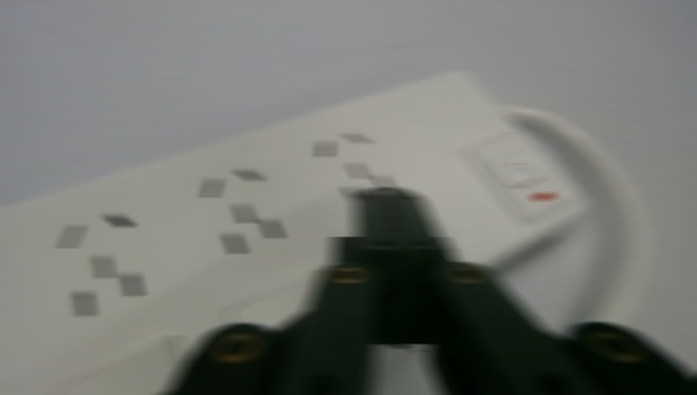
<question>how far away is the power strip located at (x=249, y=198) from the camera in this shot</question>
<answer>124 millimetres</answer>
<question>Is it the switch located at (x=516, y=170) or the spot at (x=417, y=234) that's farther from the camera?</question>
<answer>the switch located at (x=516, y=170)</answer>
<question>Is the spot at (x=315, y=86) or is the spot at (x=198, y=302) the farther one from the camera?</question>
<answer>the spot at (x=315, y=86)</answer>
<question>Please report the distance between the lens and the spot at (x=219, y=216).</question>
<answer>120 millimetres</answer>
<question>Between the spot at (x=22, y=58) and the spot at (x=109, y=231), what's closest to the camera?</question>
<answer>the spot at (x=109, y=231)</answer>
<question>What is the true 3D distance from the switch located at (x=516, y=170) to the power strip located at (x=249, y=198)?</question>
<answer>103 millimetres</answer>
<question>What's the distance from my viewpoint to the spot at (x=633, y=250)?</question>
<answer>139 millimetres</answer>
